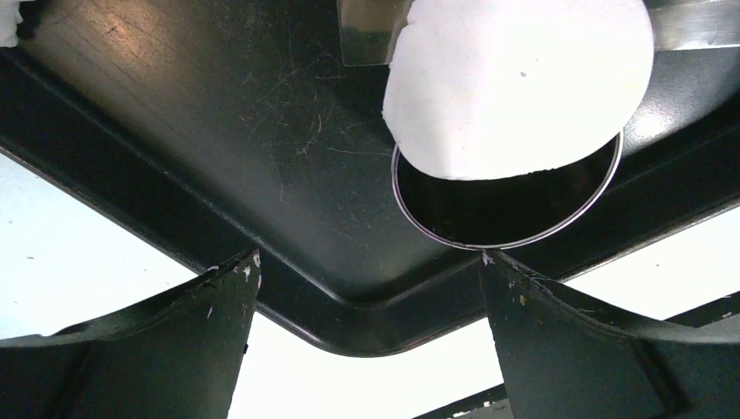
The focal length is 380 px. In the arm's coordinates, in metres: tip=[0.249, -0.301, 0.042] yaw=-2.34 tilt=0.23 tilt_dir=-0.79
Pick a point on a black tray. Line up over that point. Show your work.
Black tray: at (188, 109)
Going straight down, the gripper lands at: (368, 211)
Offset right in the picture: about -0.068 m
Offset up in the picture: about 0.051 m
Picture right, in the arm's axes = (cos(yaw), sin(yaw)) = (cos(-2.34), sin(-2.34)) = (-0.696, -0.718)
Picture up, in the arm's axes = (-sin(yaw), cos(yaw)) = (0.718, -0.696)
Move = offset right * picture right + offset up * picture up = -0.068 * (-0.696, -0.718) + 0.051 * (0.718, -0.696) = (0.084, 0.013) m
Goal = tip + move = (0.249, -0.301) + (0.084, 0.013) = (0.333, -0.288) m
Distance to move = sqrt(0.084^2 + 0.013^2) = 0.085 m
Already lined up (within 0.02 m)? 0.085 >= 0.02, so no
